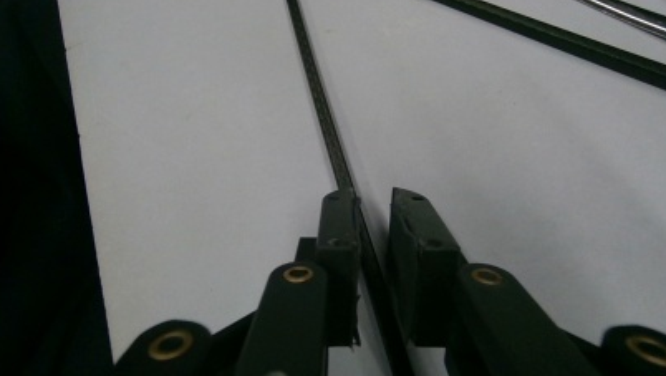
Compute the depth of the surface at 176,310 in camera coordinates.
A. 10.7 centimeters B. 23.4 centimeters C. 15.9 centimeters D. 7.3 centimeters
=> A.
If I'm looking through this camera, how far away is the surface at 610,111?
A. 12.0 centimeters B. 4.8 centimeters C. 3.0 centimeters D. 7.6 centimeters
=> A.
Say whether the surface at 552,237 is located less than 20 centimeters from the camera that shot this.
A. Yes B. No
=> A.
Where along the depth axis is the surface at 242,307, counting from the camera?
A. 14.6 centimeters B. 10.4 centimeters
=> B.
In this photo, does the surface at 304,209 lie less than 30 centimeters from the point the shot was taken from?
A. No B. Yes
=> B.
Estimate depth: the surface at 627,317.
A. 5.1 centimeters B. 9.5 centimeters
=> B.
